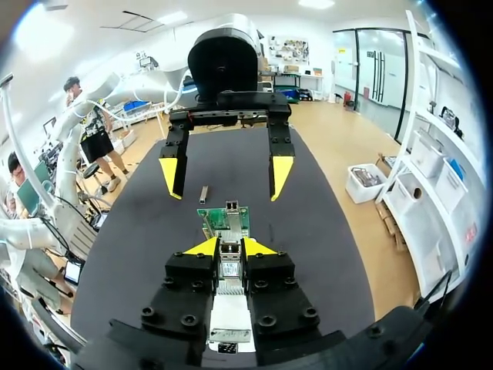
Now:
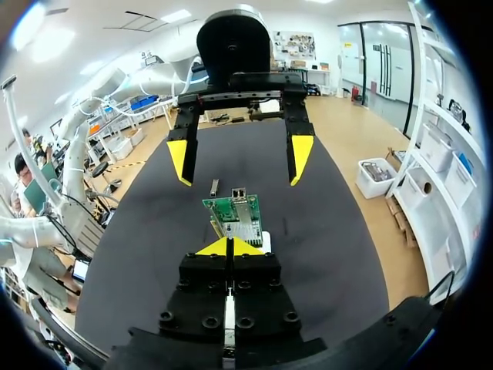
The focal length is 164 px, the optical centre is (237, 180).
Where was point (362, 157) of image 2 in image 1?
[352, 163]
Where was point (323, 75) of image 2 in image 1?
[316, 80]
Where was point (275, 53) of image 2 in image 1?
[269, 58]
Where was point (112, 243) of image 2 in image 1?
[105, 246]
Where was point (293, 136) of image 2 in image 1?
[274, 157]
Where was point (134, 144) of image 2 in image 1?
[126, 146]
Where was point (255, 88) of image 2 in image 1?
[242, 107]
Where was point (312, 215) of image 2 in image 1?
[298, 222]
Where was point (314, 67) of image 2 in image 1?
[307, 72]
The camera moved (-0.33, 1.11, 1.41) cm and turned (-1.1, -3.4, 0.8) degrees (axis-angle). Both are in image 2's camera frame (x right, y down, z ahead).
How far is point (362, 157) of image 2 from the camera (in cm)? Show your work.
Match in image 1: (352, 163)
Lens distortion: too large to triangulate
Depth ≈ 147.7 cm
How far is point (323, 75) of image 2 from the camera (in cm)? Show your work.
Match in image 1: (316, 80)
Lens distortion: too large to triangulate
Depth ≈ 311.5 cm
